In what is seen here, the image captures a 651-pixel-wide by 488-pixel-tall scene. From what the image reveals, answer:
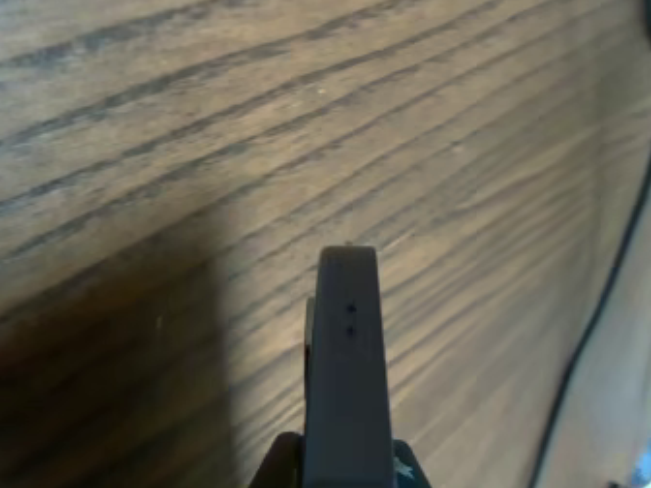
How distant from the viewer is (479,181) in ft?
0.579

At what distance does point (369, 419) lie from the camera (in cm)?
6.8

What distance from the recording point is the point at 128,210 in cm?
9.3

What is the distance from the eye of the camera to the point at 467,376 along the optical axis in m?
0.210

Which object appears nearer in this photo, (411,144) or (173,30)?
(173,30)

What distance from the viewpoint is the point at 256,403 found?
5.03 inches

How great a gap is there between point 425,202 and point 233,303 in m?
0.063

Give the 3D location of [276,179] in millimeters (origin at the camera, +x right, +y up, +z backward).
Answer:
(-9, 12, -114)

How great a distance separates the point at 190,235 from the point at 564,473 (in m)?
0.337

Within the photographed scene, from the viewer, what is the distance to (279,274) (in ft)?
0.400

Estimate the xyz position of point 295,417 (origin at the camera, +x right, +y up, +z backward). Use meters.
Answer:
(-0.006, -0.038, -0.139)

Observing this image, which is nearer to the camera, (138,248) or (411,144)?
(138,248)

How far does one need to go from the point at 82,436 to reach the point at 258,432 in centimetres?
4.2

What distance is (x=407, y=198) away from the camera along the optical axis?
0.492ft

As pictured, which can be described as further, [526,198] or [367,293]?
[526,198]

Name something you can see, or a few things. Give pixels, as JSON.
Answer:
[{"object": "black cable", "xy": [644, 186]}]

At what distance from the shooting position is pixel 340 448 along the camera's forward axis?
0.214 ft

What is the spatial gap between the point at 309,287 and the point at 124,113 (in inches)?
2.19
